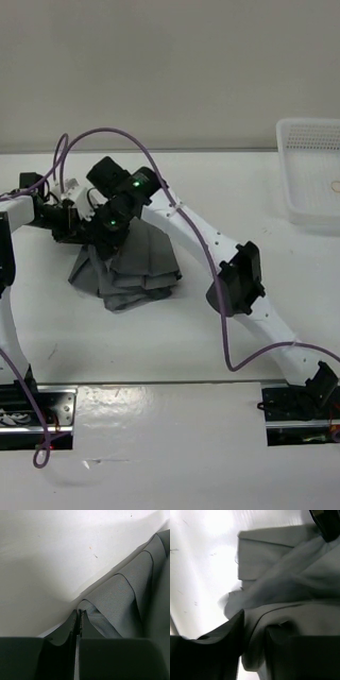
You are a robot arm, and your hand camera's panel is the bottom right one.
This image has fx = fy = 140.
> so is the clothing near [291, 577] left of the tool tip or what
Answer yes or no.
No.
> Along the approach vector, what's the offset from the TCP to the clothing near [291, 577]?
85 millimetres.
